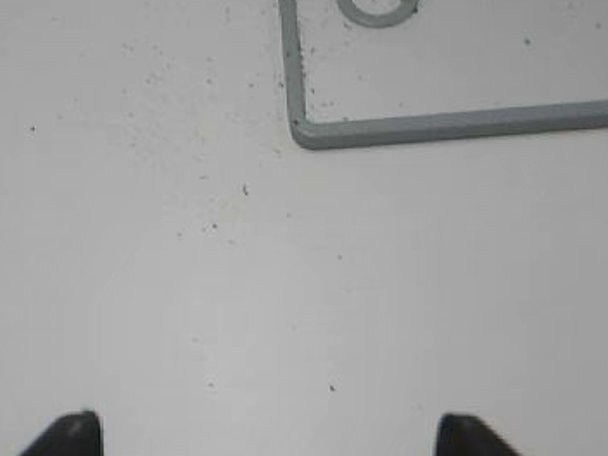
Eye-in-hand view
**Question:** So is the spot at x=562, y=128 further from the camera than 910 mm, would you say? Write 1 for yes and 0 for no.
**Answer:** 0

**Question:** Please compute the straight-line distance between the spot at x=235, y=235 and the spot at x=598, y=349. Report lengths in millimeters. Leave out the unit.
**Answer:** 160

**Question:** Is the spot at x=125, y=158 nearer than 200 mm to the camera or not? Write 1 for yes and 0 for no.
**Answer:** 0

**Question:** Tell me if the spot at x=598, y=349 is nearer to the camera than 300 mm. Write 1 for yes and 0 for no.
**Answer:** 0

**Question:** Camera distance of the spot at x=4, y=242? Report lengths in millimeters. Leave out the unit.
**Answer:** 378

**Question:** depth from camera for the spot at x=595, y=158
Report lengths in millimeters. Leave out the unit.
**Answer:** 392

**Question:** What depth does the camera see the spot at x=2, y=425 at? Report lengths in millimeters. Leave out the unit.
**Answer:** 346

